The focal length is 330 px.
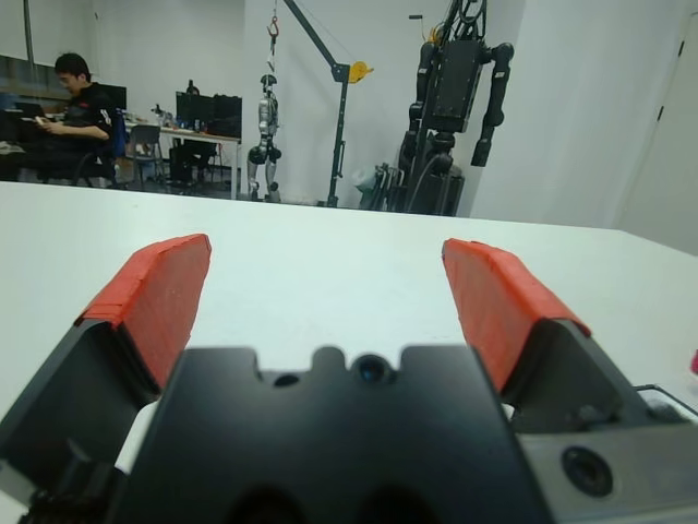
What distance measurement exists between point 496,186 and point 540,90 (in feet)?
2.028

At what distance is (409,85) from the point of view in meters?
2.306

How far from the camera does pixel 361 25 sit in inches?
85.51

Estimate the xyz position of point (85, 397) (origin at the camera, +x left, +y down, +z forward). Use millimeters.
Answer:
(48, 24, 64)

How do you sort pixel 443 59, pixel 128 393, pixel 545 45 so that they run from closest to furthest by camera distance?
pixel 128 393
pixel 443 59
pixel 545 45

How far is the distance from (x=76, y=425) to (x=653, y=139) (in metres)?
3.215

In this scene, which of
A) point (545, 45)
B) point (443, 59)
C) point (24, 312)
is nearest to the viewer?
point (24, 312)

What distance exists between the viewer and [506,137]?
84.82 inches

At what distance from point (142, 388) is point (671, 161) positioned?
3078mm

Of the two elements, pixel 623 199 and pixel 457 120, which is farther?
pixel 623 199

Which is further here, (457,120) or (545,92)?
(545,92)

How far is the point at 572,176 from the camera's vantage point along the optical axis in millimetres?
2263

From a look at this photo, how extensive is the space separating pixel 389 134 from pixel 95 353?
2621mm

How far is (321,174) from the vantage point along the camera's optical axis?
247.1 centimetres

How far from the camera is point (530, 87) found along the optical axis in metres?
2.046

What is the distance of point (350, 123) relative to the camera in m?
2.381

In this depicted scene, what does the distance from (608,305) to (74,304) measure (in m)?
0.547

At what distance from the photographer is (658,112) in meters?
2.112

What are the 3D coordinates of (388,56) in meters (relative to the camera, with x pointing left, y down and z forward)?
(-0.405, -1.500, 2.239)

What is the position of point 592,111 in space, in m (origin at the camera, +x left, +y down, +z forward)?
(-1.718, -1.069, 2.107)

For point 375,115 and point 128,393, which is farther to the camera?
point 375,115

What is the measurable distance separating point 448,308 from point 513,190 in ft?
7.742

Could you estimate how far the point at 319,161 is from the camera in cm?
243.9
